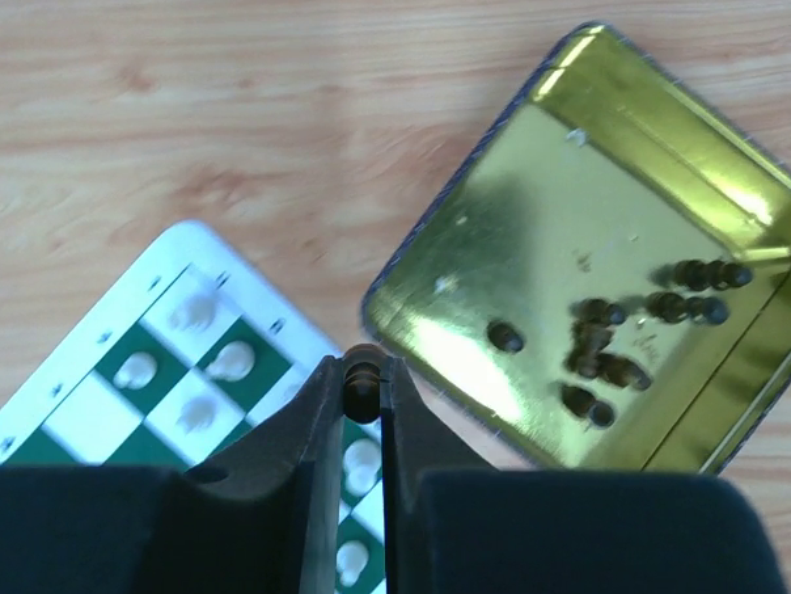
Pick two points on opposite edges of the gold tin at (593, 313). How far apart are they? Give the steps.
True span: about 18.1 cm
Edge pixels: (500, 433), (738, 130)
Apparent span = sqrt((738 - 500)^2 + (433 - 130)^2) = 385 px
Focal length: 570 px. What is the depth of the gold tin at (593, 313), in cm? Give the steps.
Depth = focal length * true span / apparent span = 570 * 18.1 / 385 = 26.8 cm
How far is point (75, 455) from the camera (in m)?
0.289
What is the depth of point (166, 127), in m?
0.291
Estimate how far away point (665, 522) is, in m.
0.031
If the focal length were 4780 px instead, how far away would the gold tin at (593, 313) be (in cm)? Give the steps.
Depth = focal length * true span / apparent span = 4780 * 18.1 / 385 = 224.7 cm
